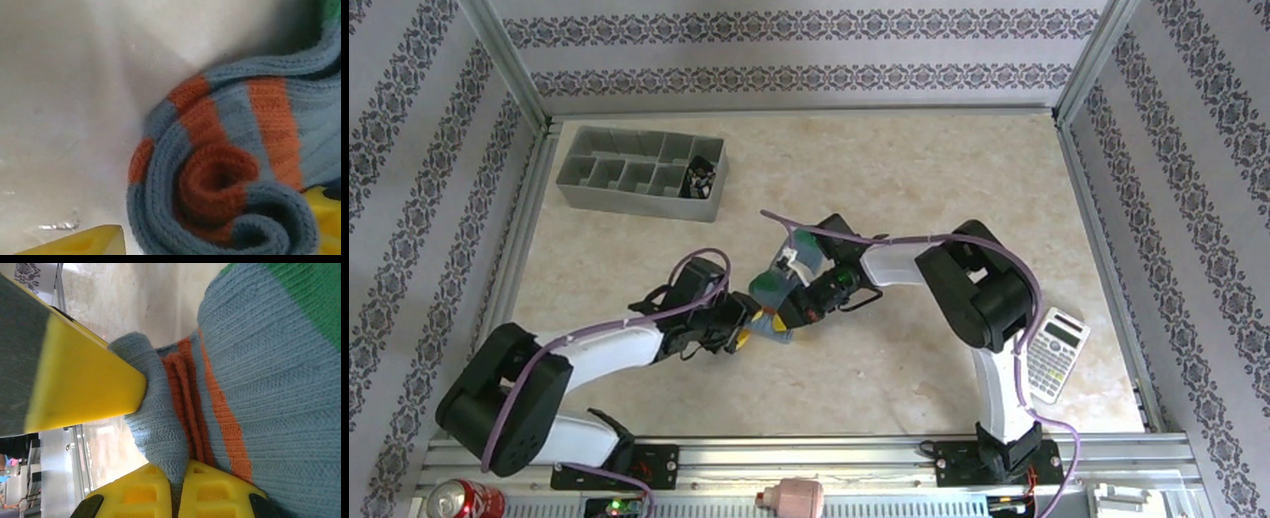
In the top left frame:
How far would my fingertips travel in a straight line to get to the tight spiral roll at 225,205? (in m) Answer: Approx. 0.013m
